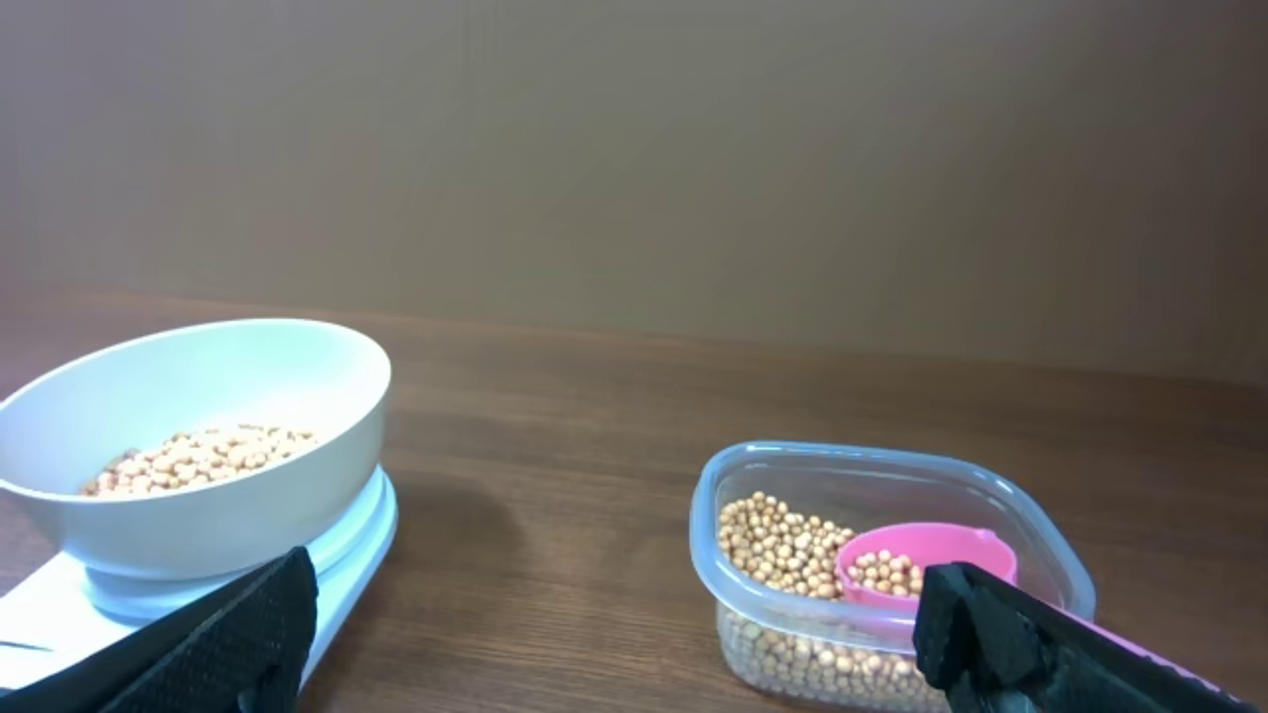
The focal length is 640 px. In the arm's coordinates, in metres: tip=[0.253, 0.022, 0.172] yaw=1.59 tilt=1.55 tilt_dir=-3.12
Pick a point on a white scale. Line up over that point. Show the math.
White scale: pixel (72, 611)
Going straight down, the gripper lands: below the image
Gap right in the image ≈ -0.241 m
Gap up in the image ≈ 0.134 m
Image right, in the arm's axes = (cos(yaw), sin(yaw)) = (cos(1.59), sin(1.59)) = (-0.019, 1.000)
Image up, in the arm's axes = (-sin(yaw), cos(yaw)) = (-1.000, -0.019)
Move = gap right × image right + gap up × image up = -0.241 × (-0.019, 1.000) + 0.134 × (-1.000, -0.019) = (-0.129, -0.244) m
New position = tip + move = (0.253, 0.022) + (-0.129, -0.244) = (0.124, -0.222) m
Length of the move = √((-0.129)² + (-0.244)²) = 0.276 m
Lined up to begin with (within 0.02 m)? 0.276 ≥ 0.02, so no
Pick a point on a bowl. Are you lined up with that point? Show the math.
Bowl: pixel (280, 373)
Going straight down, the gripper lands: below the image
Gap right in the image ≈ -0.203 m
Gap up in the image ≈ 0.265 m
Image right, in the arm's axes = (cos(yaw), sin(yaw)) = (cos(1.59), sin(1.59)) = (-0.019, 1.000)
Image up, in the arm's axes = (-sin(yaw), cos(yaw)) = (-1.000, -0.019)
Move = gap right × image right + gap up × image up = -0.203 × (-0.019, 1.000) + 0.265 × (-1.000, -0.019) = (-0.261, -0.208) m
New position = tip + move = (0.253, 0.022) + (-0.261, -0.208) = (-0.008, -0.186) m
Length of the move = √((-0.261)² + (-0.208)²) = 0.334 m
Lined up (within 0.02 m)? 0.334 ≥ 0.02, so no
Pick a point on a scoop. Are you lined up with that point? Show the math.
Scoop: pixel (940, 543)
Going straight down, the gripper lands: below the image
Gap right in the image ≈ 0.155 m
Gap up in the image ≈ 0.169 m
Image right, in the arm's axes = (cos(yaw), sin(yaw)) = (cos(1.59), sin(1.59)) = (-0.019, 1.000)
Image up, in the arm's axes = (-sin(yaw), cos(yaw)) = (-1.000, -0.019)
Move = gap right × image right + gap up × image up = 0.155 × (-0.019, 1.000) + 0.169 × (-1.000, -0.019) = (-0.172, 0.152) m
New position = tip + move = (0.253, 0.022) + (-0.172, 0.152) = (0.081, 0.174) m
Length of the move = √((-0.172)² + 0.152²) = 0.230 m
Lined up (within 0.02 m)? 0.230 ≥ 0.02, so no
